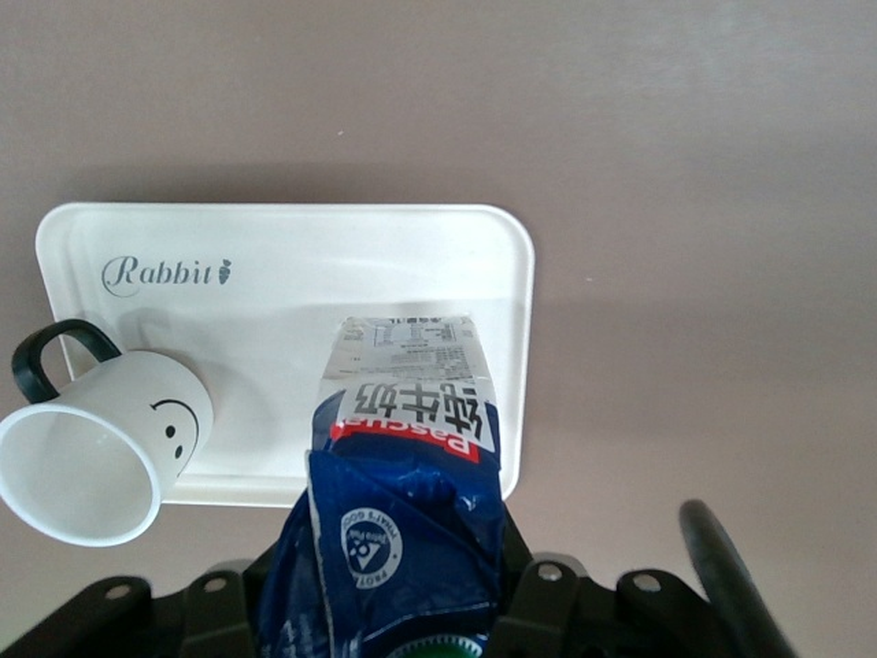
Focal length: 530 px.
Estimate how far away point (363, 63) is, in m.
0.29
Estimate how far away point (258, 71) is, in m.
0.30
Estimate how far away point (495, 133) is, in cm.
30.5
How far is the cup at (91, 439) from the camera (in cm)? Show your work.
Actual size ≈ 11.5 cm
Edges: (50, 534), (130, 351)
Size in the image = √((130 − 50)² + (534 − 351)²) = 200 px
Distance from the camera = focal length × actual size ÷ size in the image = 530 × 11.5 ÷ 200 = 30.5 cm
